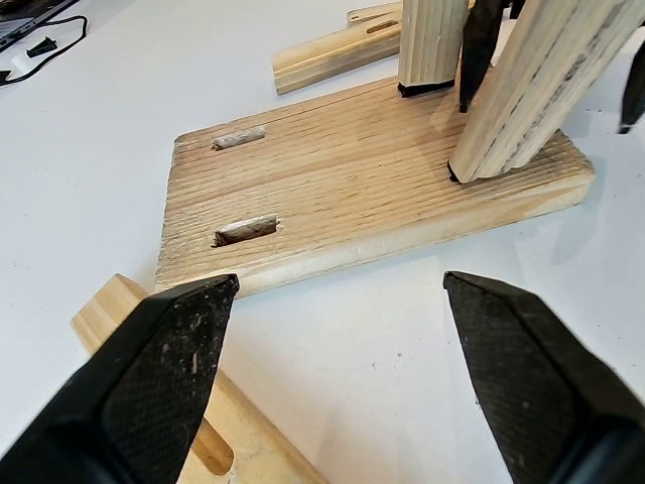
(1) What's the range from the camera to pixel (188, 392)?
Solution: Looks like 2.7 inches.
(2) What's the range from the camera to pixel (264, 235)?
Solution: Looks like 6.6 inches.
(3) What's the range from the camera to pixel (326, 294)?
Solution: Looks like 6.6 inches.
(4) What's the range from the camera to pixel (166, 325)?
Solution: Looks like 2.5 inches.
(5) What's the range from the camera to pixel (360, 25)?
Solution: Looks like 11.3 inches.
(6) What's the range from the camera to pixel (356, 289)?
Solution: Looks like 6.5 inches.
